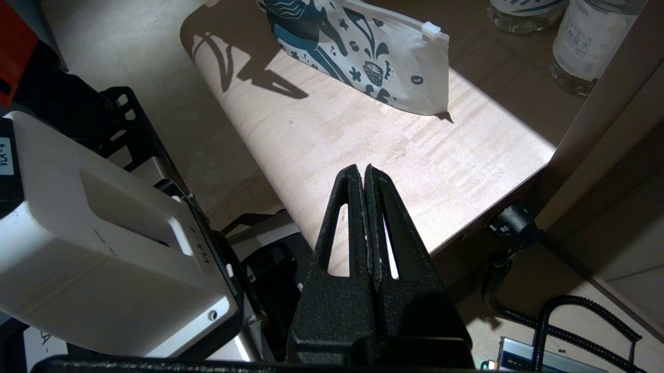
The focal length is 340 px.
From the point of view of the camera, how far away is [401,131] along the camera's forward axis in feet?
1.021

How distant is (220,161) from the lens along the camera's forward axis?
4.617 ft

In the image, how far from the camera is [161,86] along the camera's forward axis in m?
1.720

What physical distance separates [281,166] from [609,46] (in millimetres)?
275

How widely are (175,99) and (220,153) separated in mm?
473

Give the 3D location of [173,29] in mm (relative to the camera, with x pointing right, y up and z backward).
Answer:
(-904, 887, -1870)

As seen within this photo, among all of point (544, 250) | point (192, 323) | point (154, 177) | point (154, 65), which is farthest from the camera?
point (154, 65)

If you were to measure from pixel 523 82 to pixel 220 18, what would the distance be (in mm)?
398

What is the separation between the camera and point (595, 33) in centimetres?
22.3

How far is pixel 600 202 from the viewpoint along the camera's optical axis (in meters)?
0.607

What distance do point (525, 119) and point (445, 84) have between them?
7.8 cm

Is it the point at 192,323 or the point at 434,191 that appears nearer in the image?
the point at 434,191

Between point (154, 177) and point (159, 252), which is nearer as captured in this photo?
point (159, 252)

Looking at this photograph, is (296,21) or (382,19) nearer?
(382,19)

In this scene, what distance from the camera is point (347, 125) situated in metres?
0.331

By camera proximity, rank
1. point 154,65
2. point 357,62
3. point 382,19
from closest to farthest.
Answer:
point 382,19
point 357,62
point 154,65

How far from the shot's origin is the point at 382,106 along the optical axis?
32.8 centimetres

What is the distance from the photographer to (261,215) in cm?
96.2

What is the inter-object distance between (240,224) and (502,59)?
836 mm

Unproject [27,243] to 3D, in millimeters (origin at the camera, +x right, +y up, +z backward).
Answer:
(-198, -37, -214)

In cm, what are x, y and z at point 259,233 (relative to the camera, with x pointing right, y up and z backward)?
(-20.5, -13.0, -91.6)

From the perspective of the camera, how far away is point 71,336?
0.965 feet

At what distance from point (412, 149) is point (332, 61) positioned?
0.126m
